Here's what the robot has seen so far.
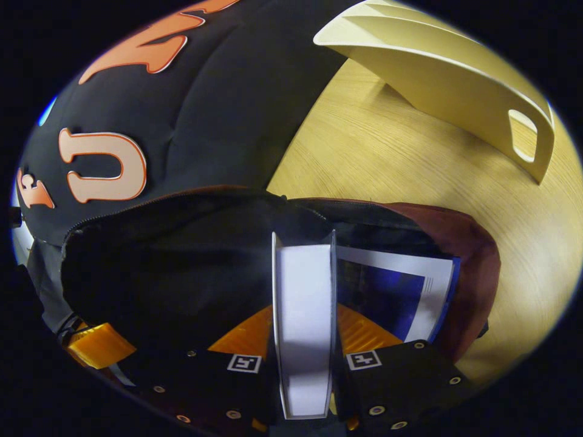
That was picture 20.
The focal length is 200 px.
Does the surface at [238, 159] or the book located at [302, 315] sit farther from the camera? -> surface at [238, 159]
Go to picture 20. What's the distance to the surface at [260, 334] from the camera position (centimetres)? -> 9.2
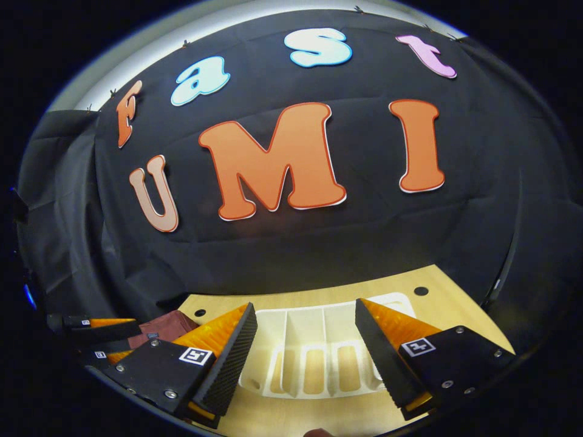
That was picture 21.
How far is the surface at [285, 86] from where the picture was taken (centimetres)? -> 40.4
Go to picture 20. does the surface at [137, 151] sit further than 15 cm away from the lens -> Yes
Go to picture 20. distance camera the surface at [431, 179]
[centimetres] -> 20.0
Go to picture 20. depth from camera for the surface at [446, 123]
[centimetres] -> 17.1
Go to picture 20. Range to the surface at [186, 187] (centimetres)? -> 50.4
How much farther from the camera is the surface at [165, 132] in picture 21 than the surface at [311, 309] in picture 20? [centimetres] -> 37.8
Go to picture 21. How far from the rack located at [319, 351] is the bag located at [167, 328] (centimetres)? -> 47.3
